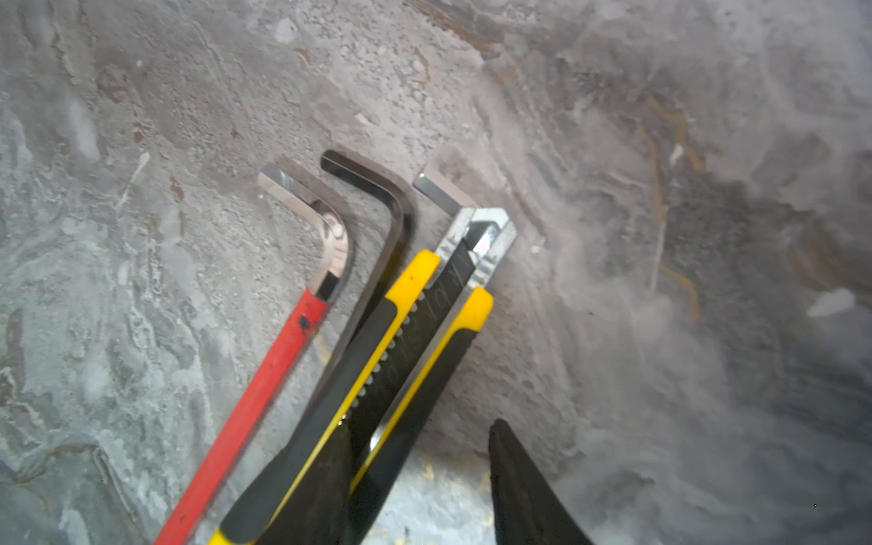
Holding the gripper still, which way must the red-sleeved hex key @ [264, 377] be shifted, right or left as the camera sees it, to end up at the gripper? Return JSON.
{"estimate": "right"}
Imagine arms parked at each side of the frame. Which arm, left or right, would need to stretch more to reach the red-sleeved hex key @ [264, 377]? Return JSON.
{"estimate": "right"}
